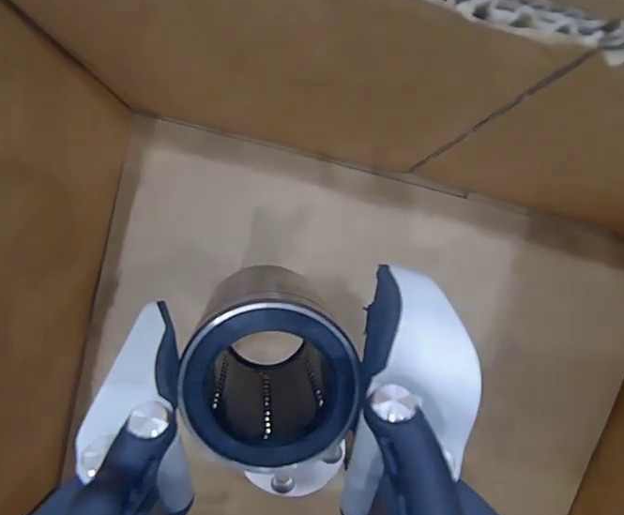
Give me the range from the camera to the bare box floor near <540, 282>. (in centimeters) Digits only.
23.9
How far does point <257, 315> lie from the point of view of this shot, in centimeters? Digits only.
10.4
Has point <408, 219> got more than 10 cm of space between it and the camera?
Yes
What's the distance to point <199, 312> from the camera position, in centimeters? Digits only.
23.6
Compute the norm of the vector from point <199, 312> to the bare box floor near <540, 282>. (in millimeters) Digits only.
181
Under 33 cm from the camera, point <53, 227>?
Yes
